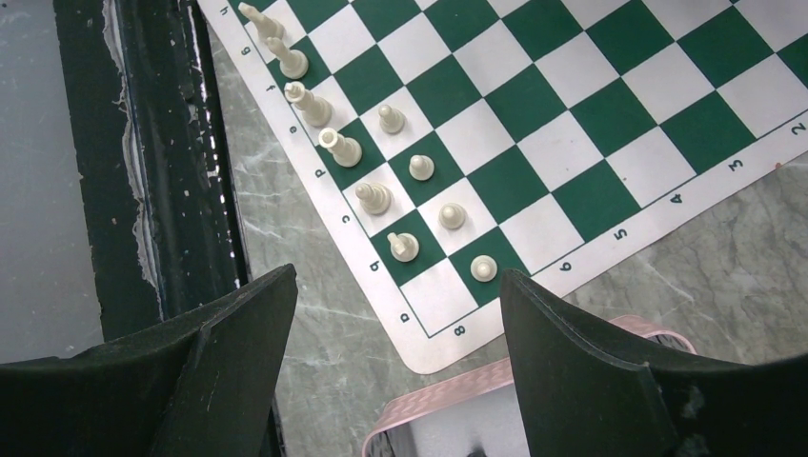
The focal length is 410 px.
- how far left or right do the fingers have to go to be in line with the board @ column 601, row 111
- right 12.0 centimeters
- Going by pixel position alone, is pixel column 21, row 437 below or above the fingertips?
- below
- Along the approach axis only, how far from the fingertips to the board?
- around 13.2 centimeters
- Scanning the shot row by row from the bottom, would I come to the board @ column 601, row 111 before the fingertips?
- no
